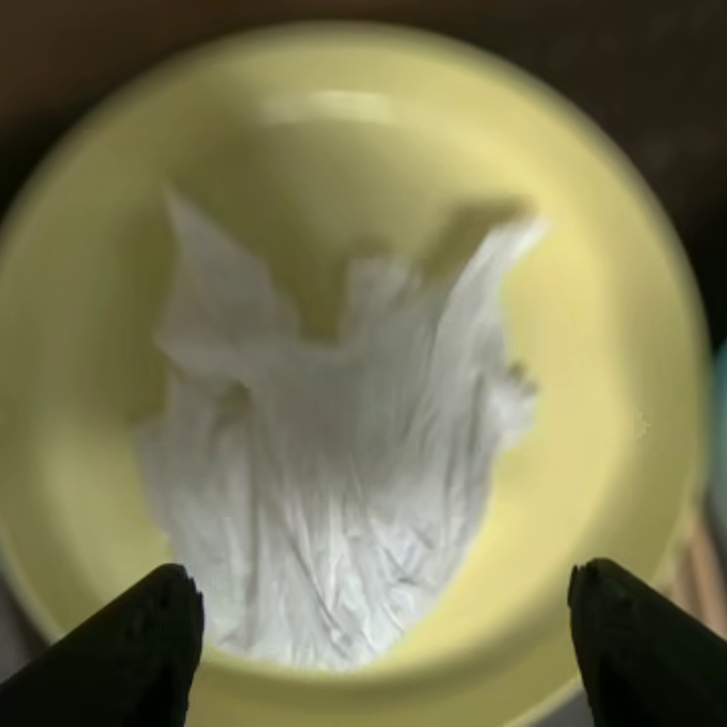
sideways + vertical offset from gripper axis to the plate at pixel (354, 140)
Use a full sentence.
To line the gripper up with the plate at pixel (354, 140) in its own frame, it should move 1cm left and 5cm up.
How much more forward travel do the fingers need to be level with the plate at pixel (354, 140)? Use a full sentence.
The gripper's remaining advance to be level with the plate at pixel (354, 140) is 12cm.
